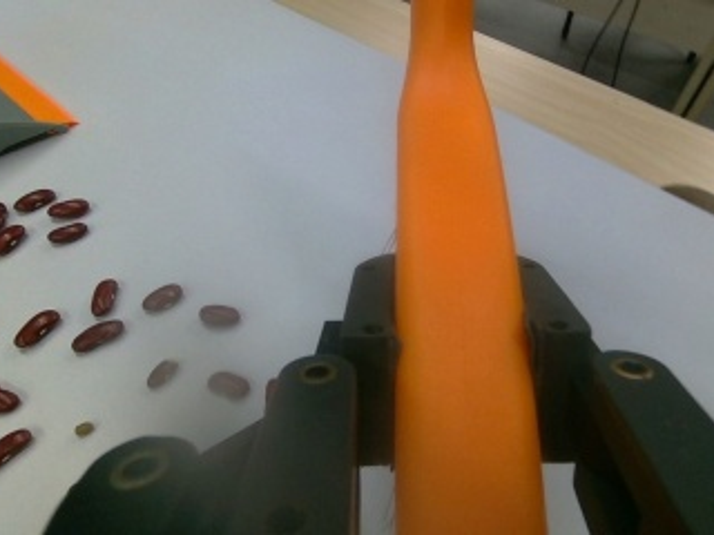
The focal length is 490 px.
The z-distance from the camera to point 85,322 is nineteen centimetres.
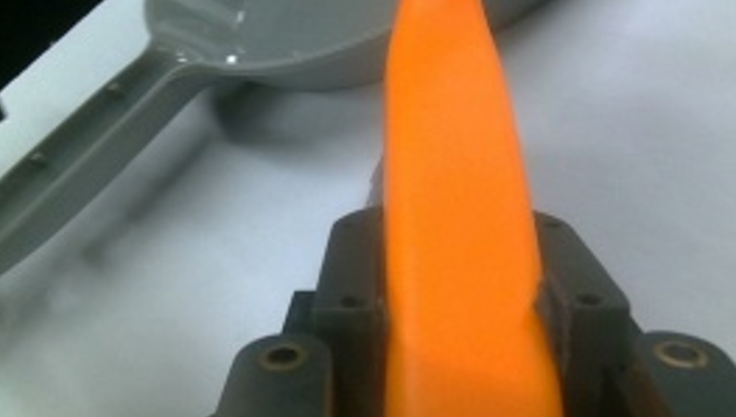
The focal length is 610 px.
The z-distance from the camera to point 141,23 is thirty-two centimetres.
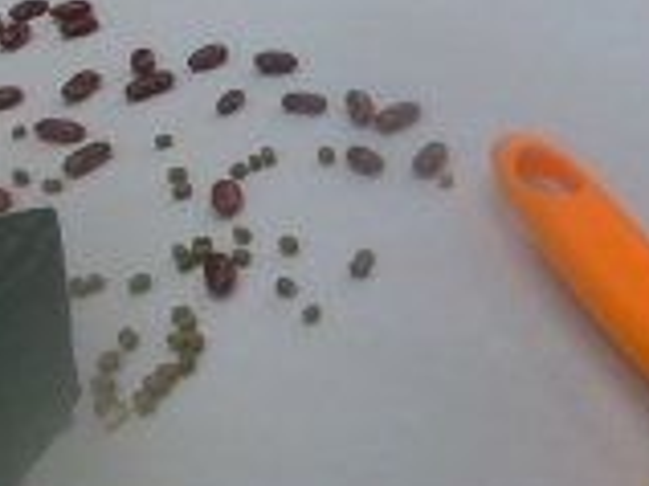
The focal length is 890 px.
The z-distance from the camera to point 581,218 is twenty-two centimetres.
